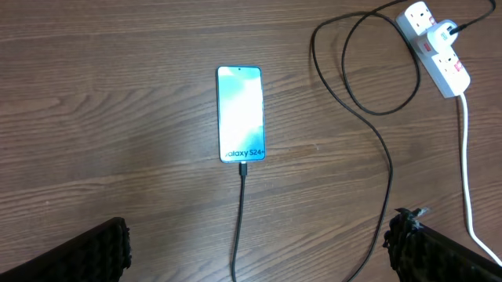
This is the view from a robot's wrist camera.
Query: If the phone were packed so it is in the same image column as the socket, would that mean pushing it left?
A: yes
B: no
Result: B
Query: If you scanned the image starting at its left edge, which would you reach last, the phone or the socket?
A: the socket
B: the phone
Result: A
Query: Suppose the photo is turned upside down. Does the socket end up nearer the bottom than the phone?
A: no
B: yes
Result: B
